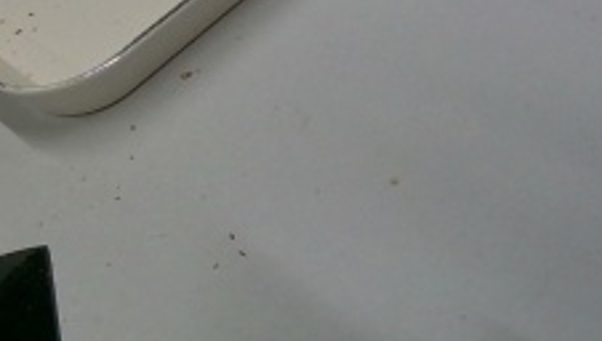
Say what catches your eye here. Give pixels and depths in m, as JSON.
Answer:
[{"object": "tray", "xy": [107, 6], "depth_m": 0.216}]

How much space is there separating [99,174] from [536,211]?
0.395 feet

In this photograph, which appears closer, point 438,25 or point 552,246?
point 552,246

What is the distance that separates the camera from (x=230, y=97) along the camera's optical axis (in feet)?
0.594

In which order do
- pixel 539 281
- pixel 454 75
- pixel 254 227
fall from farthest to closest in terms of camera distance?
1. pixel 454 75
2. pixel 254 227
3. pixel 539 281

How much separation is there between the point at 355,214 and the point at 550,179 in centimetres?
4.8

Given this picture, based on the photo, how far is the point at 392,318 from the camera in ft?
0.423

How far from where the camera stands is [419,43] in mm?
181

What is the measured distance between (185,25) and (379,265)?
102 mm

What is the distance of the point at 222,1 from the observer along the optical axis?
0.196 m

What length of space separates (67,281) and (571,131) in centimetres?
13.7

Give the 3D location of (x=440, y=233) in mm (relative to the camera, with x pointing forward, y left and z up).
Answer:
(140, -34, -15)

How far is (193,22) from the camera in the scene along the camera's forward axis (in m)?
0.190

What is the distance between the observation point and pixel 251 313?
13.5 cm

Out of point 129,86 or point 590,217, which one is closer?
point 590,217

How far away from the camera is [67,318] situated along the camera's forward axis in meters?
0.142

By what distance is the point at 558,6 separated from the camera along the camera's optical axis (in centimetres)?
18.1

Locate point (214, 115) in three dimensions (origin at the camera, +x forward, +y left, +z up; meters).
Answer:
(0.177, 0.026, 0.016)
